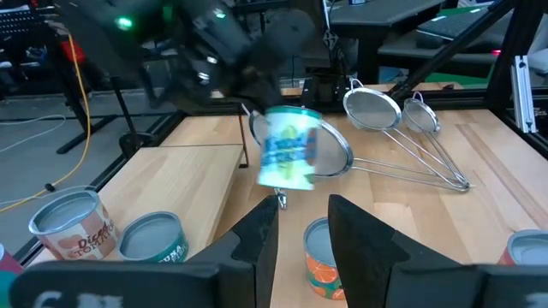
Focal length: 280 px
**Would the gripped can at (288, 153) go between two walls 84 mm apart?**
yes

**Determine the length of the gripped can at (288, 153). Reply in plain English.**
83 mm, roughly.

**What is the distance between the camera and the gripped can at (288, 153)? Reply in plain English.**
278 mm, roughly.

